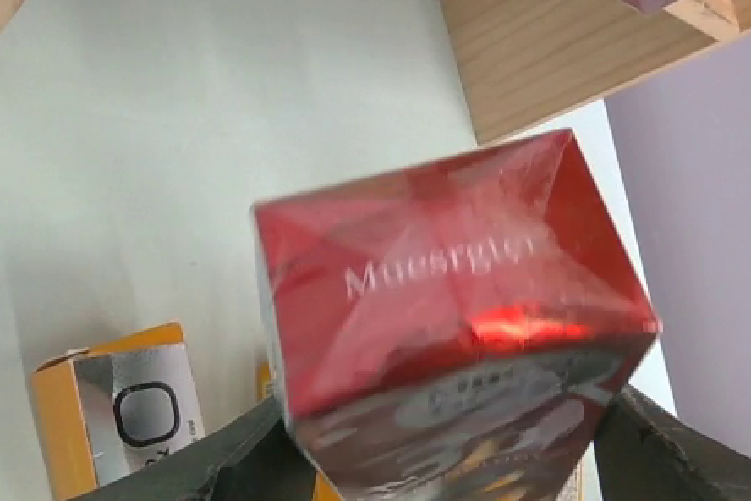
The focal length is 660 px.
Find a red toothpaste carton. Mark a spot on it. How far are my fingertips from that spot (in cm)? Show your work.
Where the fingertips would meet: pixel (455, 388), depth ≈ 14.9 cm
Red toothpaste carton: pixel (450, 330), depth ≈ 9.3 cm
Forward = object depth - fingertip depth = 9.3 - 14.9 = -5.6 cm
Right of the fingertips ≈ 0.0 cm
Down from the fingertips ≈ -1.5 cm
Distance = √(forward² + right² + down²) = √((-5.6)² + 0.0² + (-1.5)²) = 5.8 cm
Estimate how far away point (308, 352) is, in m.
0.091
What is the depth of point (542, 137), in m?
0.112
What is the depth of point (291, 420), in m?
0.091
